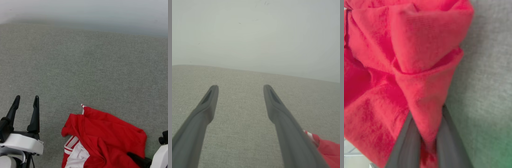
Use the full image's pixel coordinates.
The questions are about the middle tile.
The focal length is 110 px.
Question: What is the depth value of the spot at 264,153 (cm)?
Answer: about 19.7 cm

Question: Out of the spot at 207,7 and the spot at 339,38, which is closer in?
Answer: the spot at 207,7

Question: Let me know the depth of the spot at 245,32. Report lengths in cm.
Answer: about 54.1 cm

